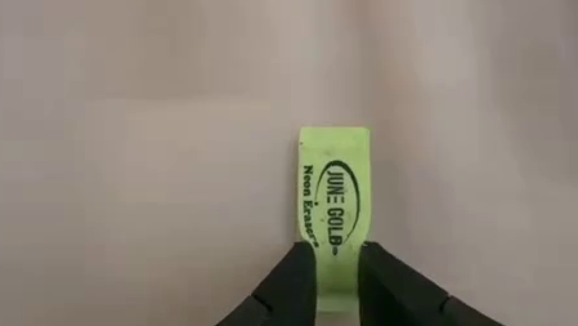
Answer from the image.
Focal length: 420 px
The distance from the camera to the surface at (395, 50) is 4 in.
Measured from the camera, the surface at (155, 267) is 3 in away.
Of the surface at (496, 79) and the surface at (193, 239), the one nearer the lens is the surface at (193, 239).
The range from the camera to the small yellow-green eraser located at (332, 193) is 4 in.
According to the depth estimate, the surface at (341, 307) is 4 in from the camera.
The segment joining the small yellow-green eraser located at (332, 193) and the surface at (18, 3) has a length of 3 in.
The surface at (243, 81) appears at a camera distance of 4 in.
